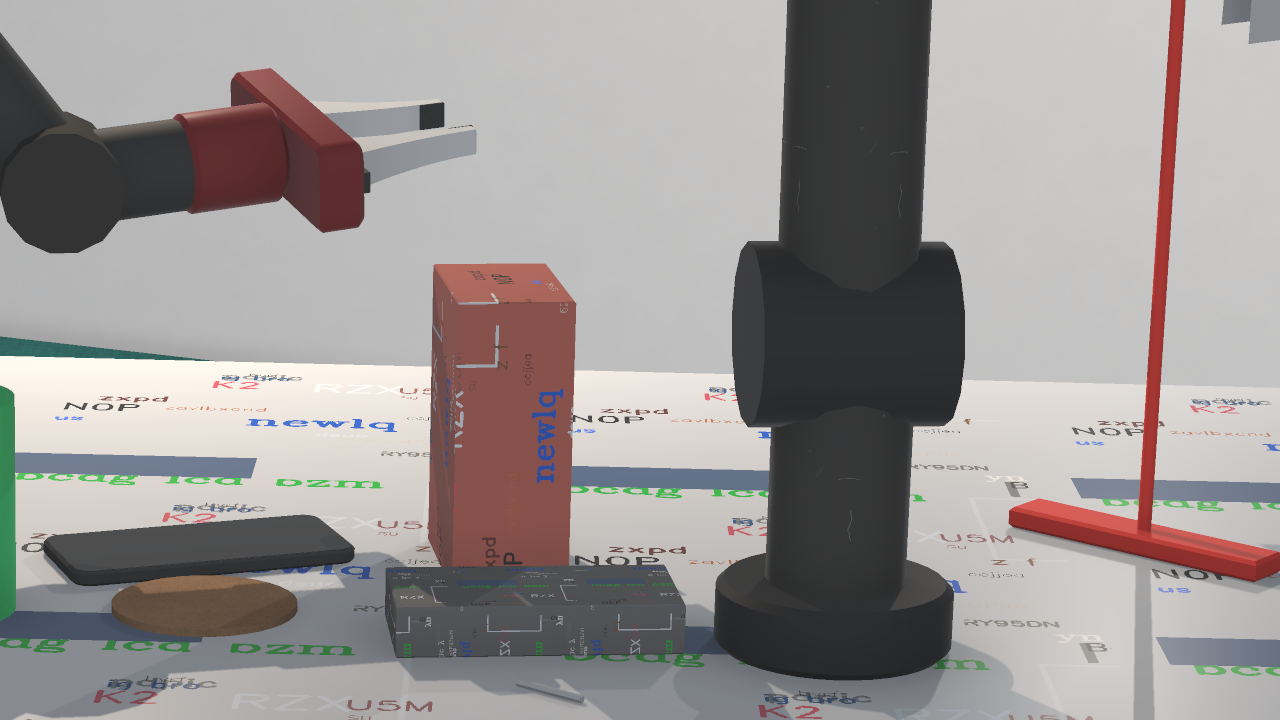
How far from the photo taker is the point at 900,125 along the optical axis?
178.3 centimetres

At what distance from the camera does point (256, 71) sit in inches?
83.66

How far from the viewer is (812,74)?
178.0 centimetres

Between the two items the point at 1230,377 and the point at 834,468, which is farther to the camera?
the point at 1230,377

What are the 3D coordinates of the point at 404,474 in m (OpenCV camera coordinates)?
(-0.139, 0.068, 2.170)

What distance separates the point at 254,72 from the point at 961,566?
49.9cm

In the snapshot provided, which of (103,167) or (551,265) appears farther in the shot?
(551,265)

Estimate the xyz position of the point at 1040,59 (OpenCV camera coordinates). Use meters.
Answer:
(0.508, -0.381, 4.661)

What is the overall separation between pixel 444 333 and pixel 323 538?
0.14 metres

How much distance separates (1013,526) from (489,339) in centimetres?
36.2

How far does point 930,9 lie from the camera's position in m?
1.79

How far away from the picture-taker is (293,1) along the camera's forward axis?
4.99 m

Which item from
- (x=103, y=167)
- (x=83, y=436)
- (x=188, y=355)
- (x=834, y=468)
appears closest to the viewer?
(x=834, y=468)

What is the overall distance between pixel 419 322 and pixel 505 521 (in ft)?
10.16

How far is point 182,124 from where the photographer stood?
6.695 feet

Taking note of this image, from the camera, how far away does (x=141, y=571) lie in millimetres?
1938

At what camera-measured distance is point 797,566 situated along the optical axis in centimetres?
183.1
